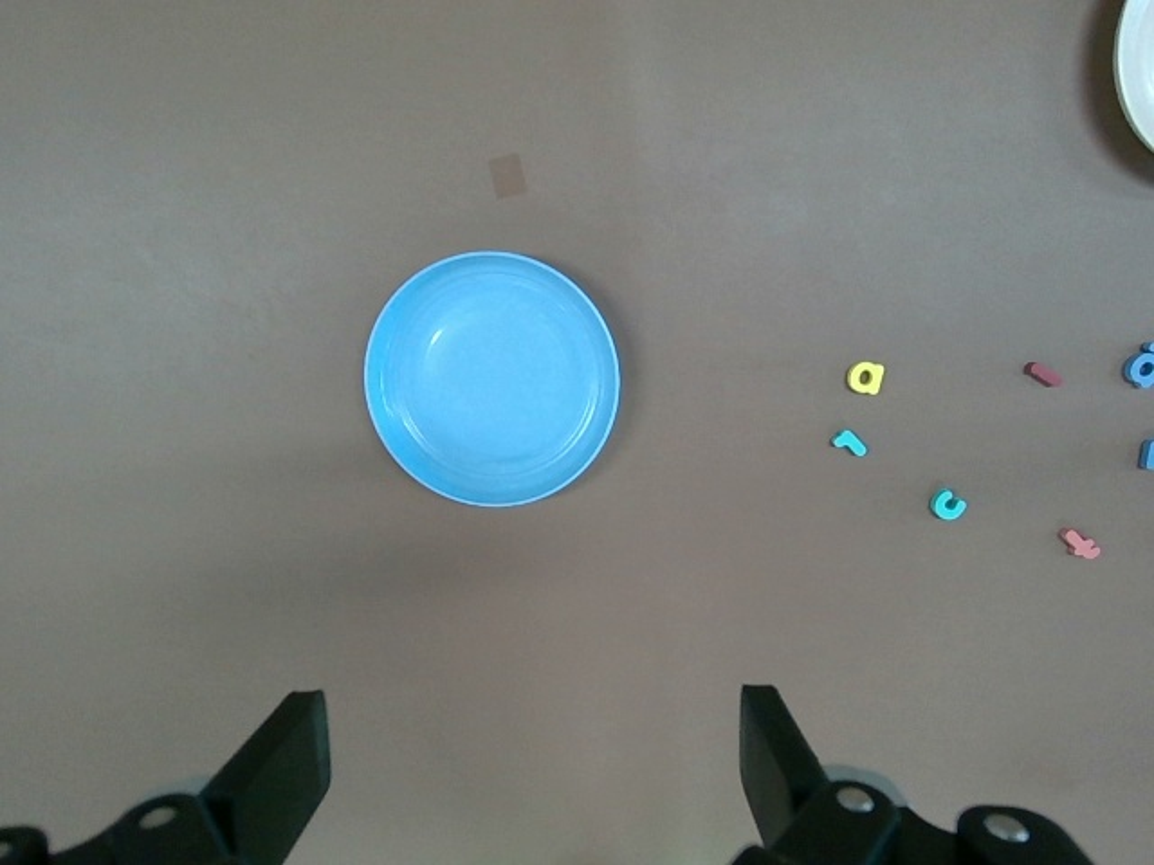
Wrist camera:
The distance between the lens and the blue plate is 0.555 m.
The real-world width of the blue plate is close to 0.196 m.
